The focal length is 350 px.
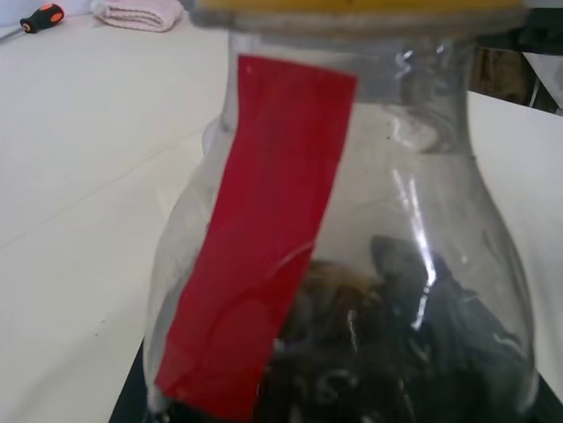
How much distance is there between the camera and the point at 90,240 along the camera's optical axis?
0.739ft

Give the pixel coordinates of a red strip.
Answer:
[256,239]

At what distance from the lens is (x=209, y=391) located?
2.83 inches

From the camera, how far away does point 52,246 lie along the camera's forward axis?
217mm

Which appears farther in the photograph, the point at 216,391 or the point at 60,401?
the point at 60,401

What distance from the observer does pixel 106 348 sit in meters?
0.175

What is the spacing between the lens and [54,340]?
17.3 centimetres

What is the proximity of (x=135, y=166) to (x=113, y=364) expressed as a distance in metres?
0.170

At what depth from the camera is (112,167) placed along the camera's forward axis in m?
0.285

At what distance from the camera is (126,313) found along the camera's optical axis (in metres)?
0.190

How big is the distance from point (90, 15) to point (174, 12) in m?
0.140

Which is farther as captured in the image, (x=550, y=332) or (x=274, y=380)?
(x=550, y=332)

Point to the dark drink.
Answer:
(396, 345)

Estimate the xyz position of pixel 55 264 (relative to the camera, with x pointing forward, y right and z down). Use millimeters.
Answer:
(207, -137, 31)

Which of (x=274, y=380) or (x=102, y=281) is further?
(x=102, y=281)

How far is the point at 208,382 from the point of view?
0.245ft

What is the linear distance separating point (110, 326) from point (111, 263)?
4.5 centimetres

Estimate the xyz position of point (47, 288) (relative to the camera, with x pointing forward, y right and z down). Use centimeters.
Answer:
(19.4, -13.3, 4.3)

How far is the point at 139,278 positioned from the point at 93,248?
0.041 m
